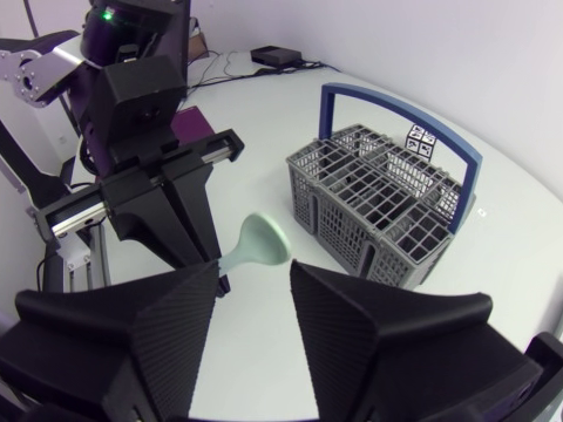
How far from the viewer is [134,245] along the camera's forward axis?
1.385 ft

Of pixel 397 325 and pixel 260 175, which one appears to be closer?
pixel 397 325

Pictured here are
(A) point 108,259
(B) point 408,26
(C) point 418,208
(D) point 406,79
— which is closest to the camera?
(C) point 418,208

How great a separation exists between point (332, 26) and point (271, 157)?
0.648 meters

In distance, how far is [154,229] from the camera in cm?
13.7

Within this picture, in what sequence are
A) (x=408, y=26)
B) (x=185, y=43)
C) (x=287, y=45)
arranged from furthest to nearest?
1. (x=287, y=45)
2. (x=185, y=43)
3. (x=408, y=26)

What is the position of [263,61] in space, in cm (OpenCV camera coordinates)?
(-6.9, -65.0, 103.2)

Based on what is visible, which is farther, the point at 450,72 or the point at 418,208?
the point at 450,72

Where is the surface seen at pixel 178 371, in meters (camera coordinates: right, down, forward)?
(-0.027, 0.045, 0.061)

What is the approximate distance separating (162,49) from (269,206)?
2.815ft

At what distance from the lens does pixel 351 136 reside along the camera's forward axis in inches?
14.62

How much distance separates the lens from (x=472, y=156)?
0.604ft

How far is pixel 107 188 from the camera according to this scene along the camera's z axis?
0.420ft

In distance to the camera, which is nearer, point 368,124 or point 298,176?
point 298,176

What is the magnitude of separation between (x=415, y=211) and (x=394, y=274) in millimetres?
72

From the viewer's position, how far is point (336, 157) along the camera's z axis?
1.137ft

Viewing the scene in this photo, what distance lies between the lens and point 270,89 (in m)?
0.823

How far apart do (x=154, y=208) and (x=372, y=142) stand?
0.308 metres

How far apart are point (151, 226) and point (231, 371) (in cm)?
23.4

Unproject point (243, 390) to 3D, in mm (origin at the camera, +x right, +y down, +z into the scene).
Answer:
(-39, 213, 260)

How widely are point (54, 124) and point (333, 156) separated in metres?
2.929

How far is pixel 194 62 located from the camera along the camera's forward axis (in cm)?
127.4

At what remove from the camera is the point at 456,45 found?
1.548 feet
